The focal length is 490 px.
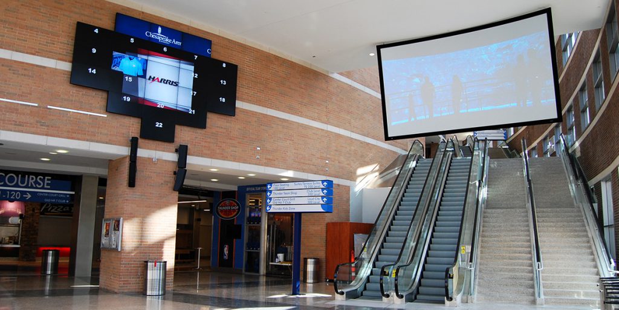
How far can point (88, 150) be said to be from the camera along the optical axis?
10617 millimetres

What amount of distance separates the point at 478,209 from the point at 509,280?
2.26m

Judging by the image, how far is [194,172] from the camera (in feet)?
48.7

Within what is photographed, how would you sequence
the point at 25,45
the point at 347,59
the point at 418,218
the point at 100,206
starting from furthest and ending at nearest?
the point at 100,206 > the point at 347,59 > the point at 418,218 > the point at 25,45

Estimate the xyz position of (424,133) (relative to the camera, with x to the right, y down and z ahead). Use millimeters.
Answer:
(3259, -610, 13953)

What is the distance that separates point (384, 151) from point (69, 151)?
12.1m

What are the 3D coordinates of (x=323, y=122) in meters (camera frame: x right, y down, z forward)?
(0.45, -1.08, 16.11)

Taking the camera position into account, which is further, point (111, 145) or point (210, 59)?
point (210, 59)

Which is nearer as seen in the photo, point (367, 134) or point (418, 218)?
point (418, 218)

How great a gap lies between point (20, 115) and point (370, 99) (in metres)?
12.2

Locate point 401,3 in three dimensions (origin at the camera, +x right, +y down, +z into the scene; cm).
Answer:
(219, -362, 1173)

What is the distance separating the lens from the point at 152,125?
38.0 feet

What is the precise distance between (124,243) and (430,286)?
6777 millimetres

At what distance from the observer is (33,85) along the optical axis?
9.92 metres

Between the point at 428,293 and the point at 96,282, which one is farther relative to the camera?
the point at 96,282

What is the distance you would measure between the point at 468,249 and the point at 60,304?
8072 mm

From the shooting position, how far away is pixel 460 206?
43.6 feet

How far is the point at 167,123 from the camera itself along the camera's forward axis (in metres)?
11.8

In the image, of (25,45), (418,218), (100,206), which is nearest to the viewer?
(25,45)

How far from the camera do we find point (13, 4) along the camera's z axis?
991 centimetres

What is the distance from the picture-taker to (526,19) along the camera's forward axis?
12281 millimetres

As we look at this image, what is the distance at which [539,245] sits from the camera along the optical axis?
35.0 ft

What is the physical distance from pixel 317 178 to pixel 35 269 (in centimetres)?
1063
